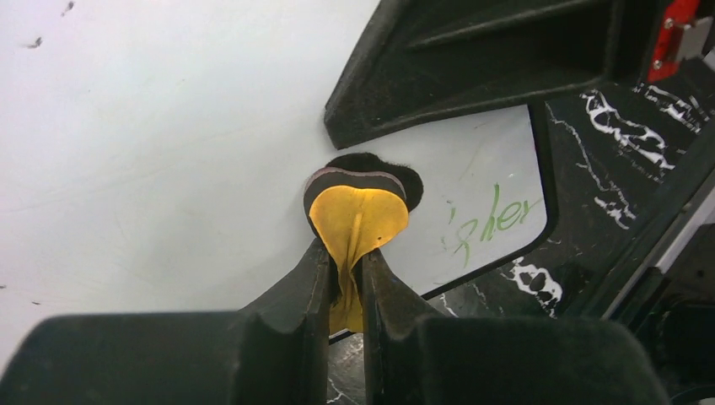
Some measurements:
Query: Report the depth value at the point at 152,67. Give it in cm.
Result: 9.8 cm.
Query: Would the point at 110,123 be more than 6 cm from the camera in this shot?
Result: Yes.
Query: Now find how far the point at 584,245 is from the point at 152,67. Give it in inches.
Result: 12.5 in.
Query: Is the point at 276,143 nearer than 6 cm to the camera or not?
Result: No.
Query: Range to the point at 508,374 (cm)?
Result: 3.0 cm.
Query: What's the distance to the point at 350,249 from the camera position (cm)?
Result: 12.2 cm.
